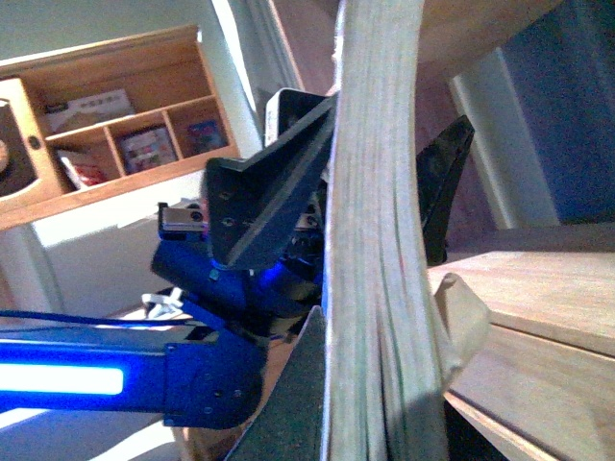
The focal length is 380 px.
Need depth of the spot at pixel [391, 307] from the camera.
a: 7 cm b: 16 cm
a
Of the spot at pixel [316, 418] and the spot at pixel [233, 316], which lies nearer to the camera?
a: the spot at pixel [316, 418] b: the spot at pixel [233, 316]
a
Can you tell how far the spot at pixel [271, 319] is from the camera?
a: 28 cm b: 8 cm c: 4 cm d: 15 cm
a
Give me the direct distance from the spot at pixel [231, 359] to the spot at pixel [233, 316].
a: 2 cm b: 3 cm
b
Is the spot at pixel [231, 359] or the spot at pixel [306, 360] the nearer one?
a: the spot at pixel [306, 360] b: the spot at pixel [231, 359]
a
How far is the spot at pixel [210, 351] located from the spot at pixel [316, 418]?
a: 23 cm b: 45 cm
a
Give an estimate of the distance between the spot at pixel [391, 307] and the spot at pixel [271, 319].
a: 3 cm b: 5 cm c: 21 cm d: 11 cm
c
